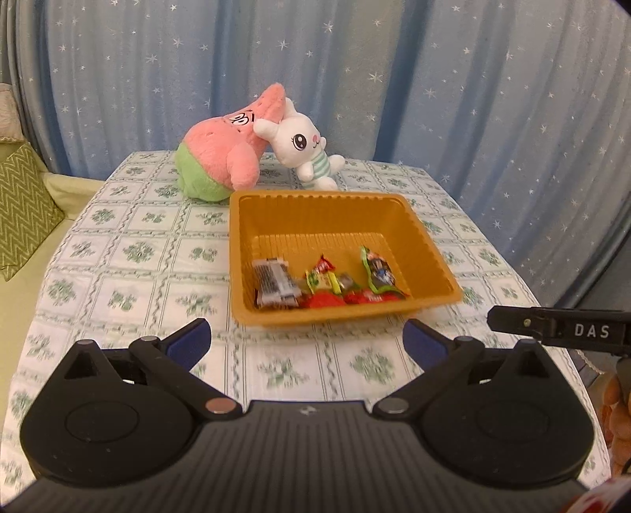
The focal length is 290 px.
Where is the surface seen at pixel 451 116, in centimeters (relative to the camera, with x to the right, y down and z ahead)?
(39.8, -37.0, 68.7)

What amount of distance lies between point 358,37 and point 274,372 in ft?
2.272

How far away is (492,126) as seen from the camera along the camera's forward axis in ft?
2.273

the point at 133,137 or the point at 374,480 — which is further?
the point at 133,137

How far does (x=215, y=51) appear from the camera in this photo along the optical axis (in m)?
0.669

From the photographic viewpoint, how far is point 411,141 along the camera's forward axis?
76.7 cm

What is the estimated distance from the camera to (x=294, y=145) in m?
0.478

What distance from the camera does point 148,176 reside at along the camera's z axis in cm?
53.7

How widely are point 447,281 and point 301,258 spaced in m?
0.203

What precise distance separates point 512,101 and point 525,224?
43.9cm

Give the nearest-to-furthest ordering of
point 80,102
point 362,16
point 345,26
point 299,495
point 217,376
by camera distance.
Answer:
point 299,495 → point 217,376 → point 362,16 → point 345,26 → point 80,102

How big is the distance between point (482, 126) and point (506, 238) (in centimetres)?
39.8

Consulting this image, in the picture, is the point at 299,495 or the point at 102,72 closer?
the point at 299,495

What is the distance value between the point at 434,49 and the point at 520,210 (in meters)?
0.580

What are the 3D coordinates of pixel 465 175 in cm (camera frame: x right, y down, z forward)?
(50.6, -24.1, 82.7)

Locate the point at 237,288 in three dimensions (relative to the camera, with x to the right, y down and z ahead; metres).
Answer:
(-0.070, 0.038, 0.286)

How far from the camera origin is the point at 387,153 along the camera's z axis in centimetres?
80.7

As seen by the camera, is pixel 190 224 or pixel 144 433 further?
pixel 190 224

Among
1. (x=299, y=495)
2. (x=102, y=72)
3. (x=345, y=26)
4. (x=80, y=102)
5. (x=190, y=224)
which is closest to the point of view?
(x=299, y=495)

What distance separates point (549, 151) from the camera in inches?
24.98

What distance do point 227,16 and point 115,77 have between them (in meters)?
0.409

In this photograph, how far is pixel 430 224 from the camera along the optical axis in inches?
21.46

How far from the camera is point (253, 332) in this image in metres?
0.324
